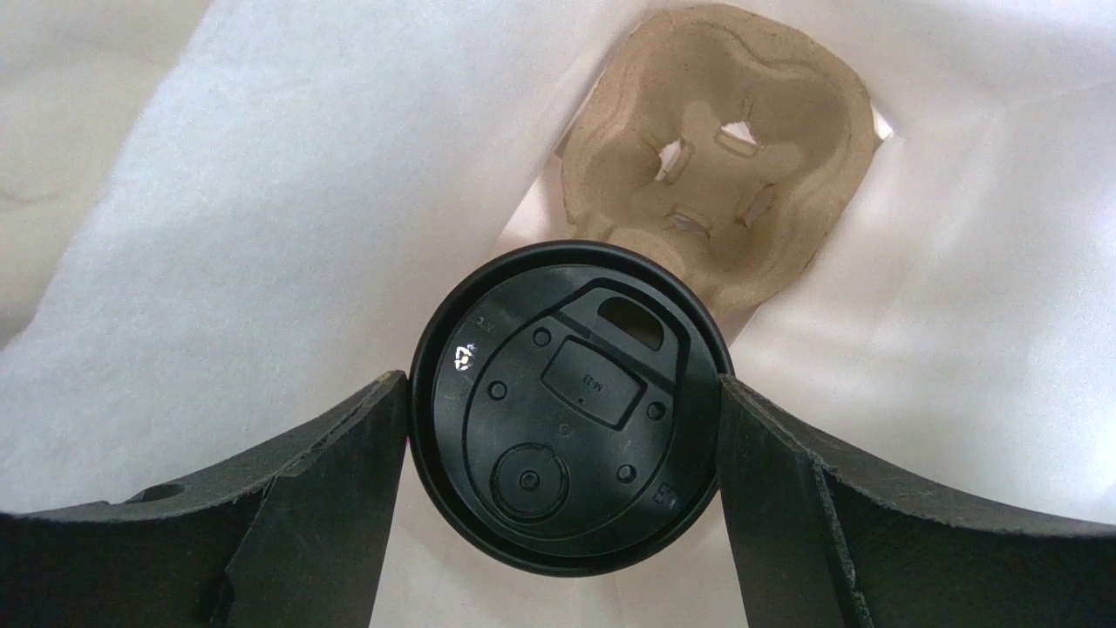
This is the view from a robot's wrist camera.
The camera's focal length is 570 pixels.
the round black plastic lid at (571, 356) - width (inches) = 3
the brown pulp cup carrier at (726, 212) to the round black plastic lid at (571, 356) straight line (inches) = 6
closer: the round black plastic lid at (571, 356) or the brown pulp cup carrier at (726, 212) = round black plastic lid
